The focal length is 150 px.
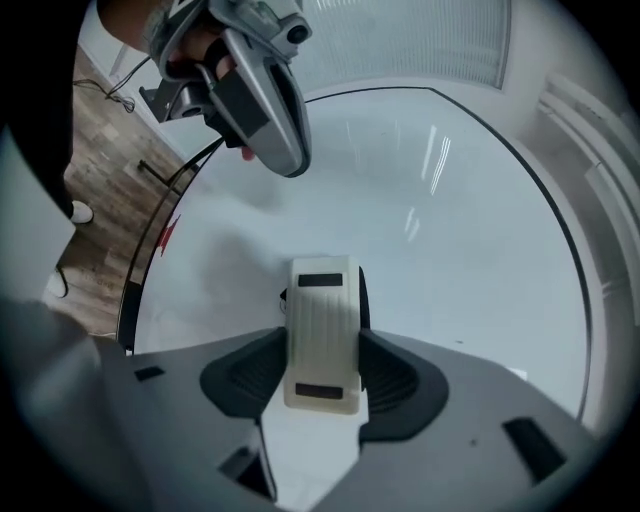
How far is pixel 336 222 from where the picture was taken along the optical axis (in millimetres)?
157

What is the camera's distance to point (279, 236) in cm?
17.2

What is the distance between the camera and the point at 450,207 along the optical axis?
0.125 metres

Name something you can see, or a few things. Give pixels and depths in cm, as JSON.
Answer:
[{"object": "eraser", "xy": [323, 334], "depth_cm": 9.2}]

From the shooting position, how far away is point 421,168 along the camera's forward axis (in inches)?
6.12

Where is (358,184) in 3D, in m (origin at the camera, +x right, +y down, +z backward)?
(0.044, -0.085, -0.171)

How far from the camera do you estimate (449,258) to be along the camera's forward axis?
0.109m

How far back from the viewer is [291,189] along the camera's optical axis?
0.201 meters

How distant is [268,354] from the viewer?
70mm

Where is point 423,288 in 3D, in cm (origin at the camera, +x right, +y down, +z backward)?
(8.2, 2.7, -10.7)

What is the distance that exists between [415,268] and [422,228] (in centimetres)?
4.2

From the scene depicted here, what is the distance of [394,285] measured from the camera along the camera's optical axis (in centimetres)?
11.5

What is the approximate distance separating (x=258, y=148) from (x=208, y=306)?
193mm

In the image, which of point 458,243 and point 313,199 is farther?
point 313,199

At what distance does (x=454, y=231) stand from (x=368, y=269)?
9.3cm

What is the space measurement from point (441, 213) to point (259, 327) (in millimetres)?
214

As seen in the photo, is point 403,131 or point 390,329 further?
point 403,131
